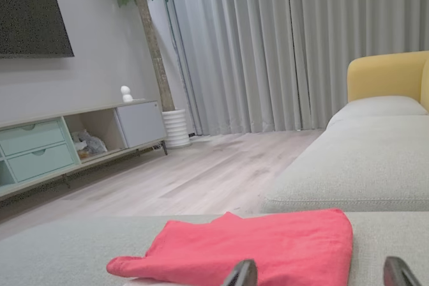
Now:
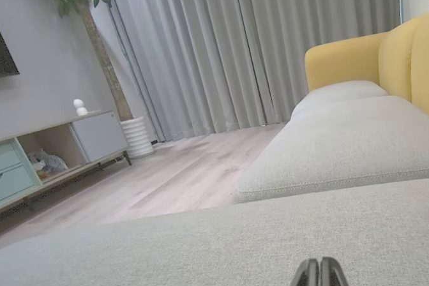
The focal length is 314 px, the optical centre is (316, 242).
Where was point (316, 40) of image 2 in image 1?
[362, 52]
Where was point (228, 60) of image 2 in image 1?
[272, 63]
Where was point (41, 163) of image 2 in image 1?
[82, 143]
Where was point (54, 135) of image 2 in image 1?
[98, 118]
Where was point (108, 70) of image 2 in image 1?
[157, 61]
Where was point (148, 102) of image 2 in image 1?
[191, 96]
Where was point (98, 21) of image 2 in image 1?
[154, 14]
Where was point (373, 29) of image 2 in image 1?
[420, 46]
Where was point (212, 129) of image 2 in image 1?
[248, 129]
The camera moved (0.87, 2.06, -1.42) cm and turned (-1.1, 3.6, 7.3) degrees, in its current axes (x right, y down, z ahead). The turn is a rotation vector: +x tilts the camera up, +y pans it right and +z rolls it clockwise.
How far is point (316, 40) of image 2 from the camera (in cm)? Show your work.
Same point in image 1: (362, 52)
Lens distortion: small
Corrected for the turn = (362, 52) rotated by (1.1, -3.6, -7.3) degrees = (317, 42)
Parallax in y = 42 − 40 = 2 px, too small to triangulate
Depth by eye ≈ 316.7 cm
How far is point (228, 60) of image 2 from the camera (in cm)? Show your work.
Same point in image 1: (272, 63)
Lens distortion: small
Corrected for the turn = (272, 63) rotated by (1.1, -3.6, -7.3) degrees = (228, 61)
Parallax in y = 61 − 60 = 1 px, too small to triangulate
Depth by eye ≈ 331.1 cm
